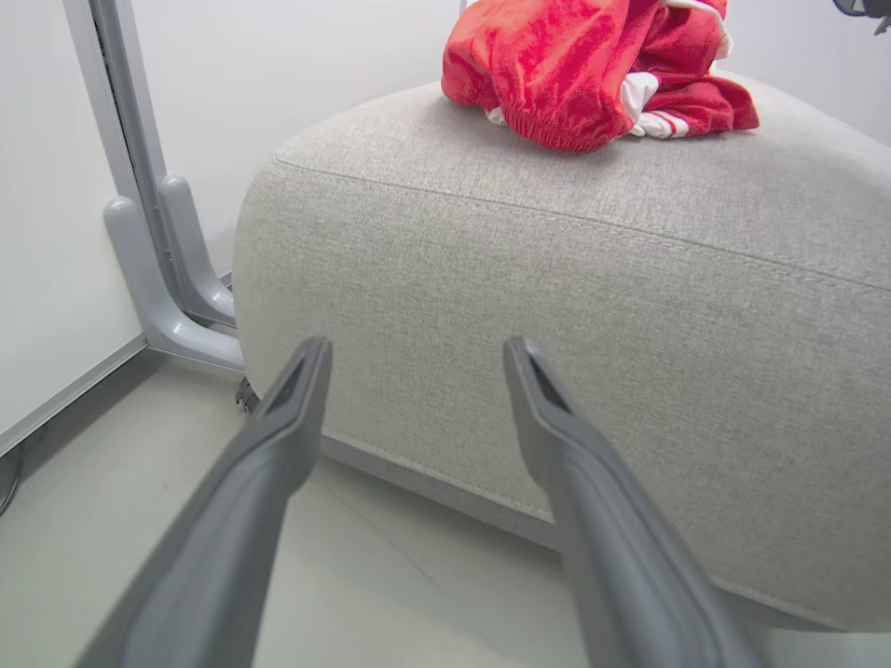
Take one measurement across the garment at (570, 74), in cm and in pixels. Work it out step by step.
Actual span ≈ 18.3 cm
Edge pixels: (443, 74), (710, 74)
Span in the image = 710 − 443 = 267 px
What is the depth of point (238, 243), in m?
0.353
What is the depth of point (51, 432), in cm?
51.5
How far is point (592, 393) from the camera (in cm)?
26.4
